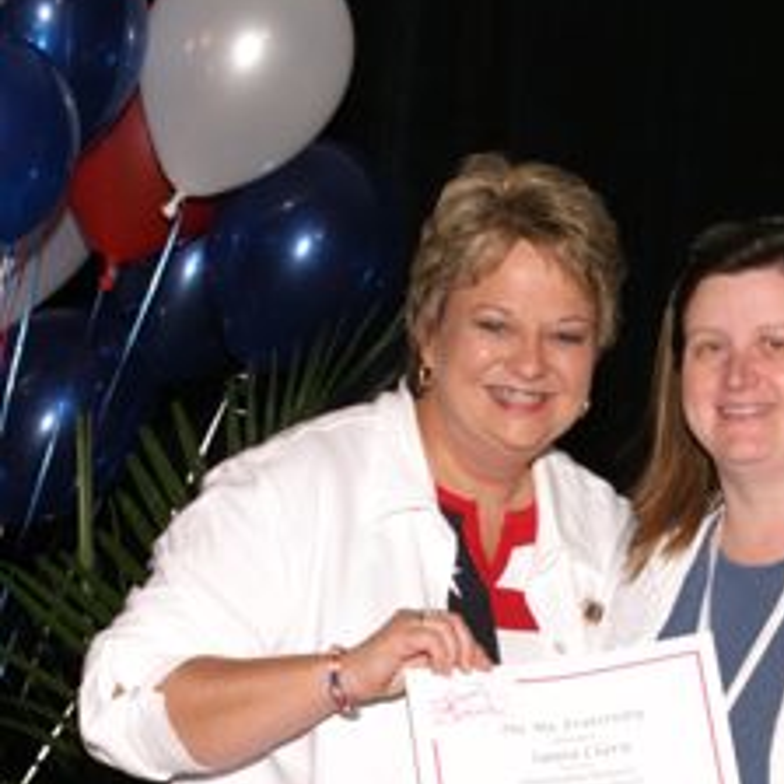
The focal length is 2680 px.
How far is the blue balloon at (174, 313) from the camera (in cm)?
341.0
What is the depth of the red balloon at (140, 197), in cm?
336.5
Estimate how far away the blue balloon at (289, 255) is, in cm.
331.2
